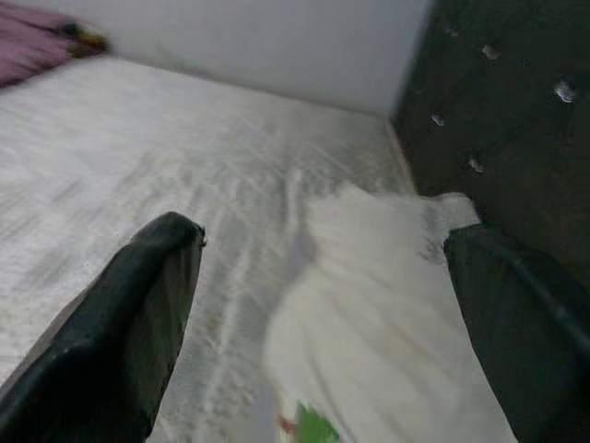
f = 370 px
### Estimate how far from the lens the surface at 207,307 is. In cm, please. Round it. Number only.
55

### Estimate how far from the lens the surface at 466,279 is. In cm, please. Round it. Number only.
10

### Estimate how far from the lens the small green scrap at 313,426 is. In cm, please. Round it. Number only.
31

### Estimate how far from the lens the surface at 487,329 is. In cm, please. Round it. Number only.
9

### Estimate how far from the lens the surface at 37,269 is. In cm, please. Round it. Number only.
54

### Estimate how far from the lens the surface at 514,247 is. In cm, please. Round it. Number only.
8

